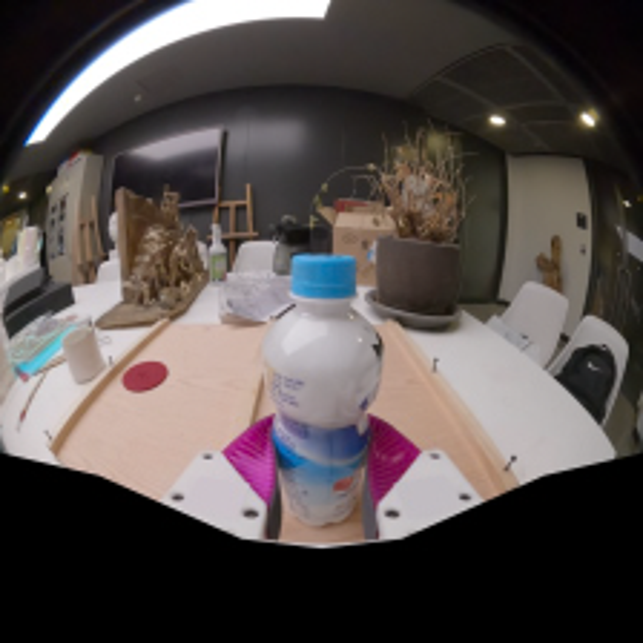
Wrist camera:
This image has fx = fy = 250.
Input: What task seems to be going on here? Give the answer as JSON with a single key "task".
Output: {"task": "gripping a bottle, perhaps to pick it up or place it on the board"}
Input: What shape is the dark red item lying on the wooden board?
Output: It is round and flat, like a disc.
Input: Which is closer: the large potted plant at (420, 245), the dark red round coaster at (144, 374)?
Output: The dark red round coaster
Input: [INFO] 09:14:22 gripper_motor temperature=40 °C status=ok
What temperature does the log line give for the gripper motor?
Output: The log gives a gripper motor temperature of 40 °C.
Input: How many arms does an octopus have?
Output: An octopus has eight arms.
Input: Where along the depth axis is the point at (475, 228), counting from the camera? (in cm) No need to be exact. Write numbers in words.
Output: Two hundred eighty-eight centimetres
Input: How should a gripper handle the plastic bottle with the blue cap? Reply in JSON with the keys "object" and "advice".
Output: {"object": "plastic bottle with blue cap", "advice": "Hold it upright around the body with a gentle, steady grip so it doesn't get crushed or slip."}
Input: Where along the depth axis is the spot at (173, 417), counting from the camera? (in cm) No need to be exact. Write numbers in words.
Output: Twenty-six centimetres
